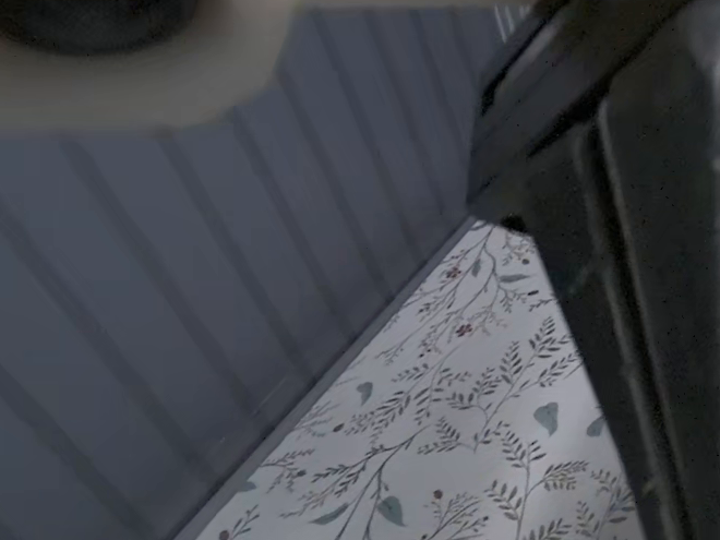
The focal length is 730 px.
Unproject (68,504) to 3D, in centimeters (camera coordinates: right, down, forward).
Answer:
(-17.6, 14.5, 54.4)

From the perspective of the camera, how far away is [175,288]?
0.59m

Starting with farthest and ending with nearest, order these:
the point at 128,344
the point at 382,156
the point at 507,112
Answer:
the point at 382,156, the point at 128,344, the point at 507,112

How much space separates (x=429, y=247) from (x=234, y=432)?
264mm

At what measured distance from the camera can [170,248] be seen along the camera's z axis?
0.59 meters

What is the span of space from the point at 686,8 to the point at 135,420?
0.54 m

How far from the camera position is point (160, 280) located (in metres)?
0.59

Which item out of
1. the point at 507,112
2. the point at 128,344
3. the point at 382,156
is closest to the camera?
the point at 507,112

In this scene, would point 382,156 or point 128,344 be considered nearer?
point 128,344

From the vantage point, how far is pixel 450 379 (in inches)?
22.58

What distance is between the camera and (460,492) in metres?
0.47

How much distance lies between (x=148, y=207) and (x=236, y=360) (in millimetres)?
118

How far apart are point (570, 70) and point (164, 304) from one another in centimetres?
51.4

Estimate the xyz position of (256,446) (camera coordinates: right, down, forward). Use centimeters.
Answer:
(-7.6, 13.5, 63.7)

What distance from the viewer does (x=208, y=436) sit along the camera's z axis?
0.61 meters

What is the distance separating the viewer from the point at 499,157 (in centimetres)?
11.6

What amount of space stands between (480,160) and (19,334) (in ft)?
1.51

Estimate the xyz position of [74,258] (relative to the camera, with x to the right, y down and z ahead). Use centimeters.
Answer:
(-16.3, -0.1, 55.2)

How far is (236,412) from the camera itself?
62.7cm

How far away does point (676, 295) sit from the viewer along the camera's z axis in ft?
0.25

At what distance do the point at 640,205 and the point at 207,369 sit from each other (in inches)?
21.68
